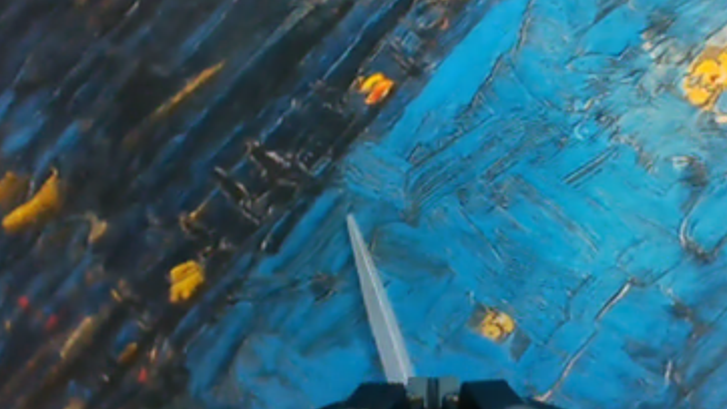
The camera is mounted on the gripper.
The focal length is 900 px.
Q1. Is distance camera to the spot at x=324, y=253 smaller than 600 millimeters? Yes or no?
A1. yes

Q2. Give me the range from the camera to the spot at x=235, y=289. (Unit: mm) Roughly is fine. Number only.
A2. 357

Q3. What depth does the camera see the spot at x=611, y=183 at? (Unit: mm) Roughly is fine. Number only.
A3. 338

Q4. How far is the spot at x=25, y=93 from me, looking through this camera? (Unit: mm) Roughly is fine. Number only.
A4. 366

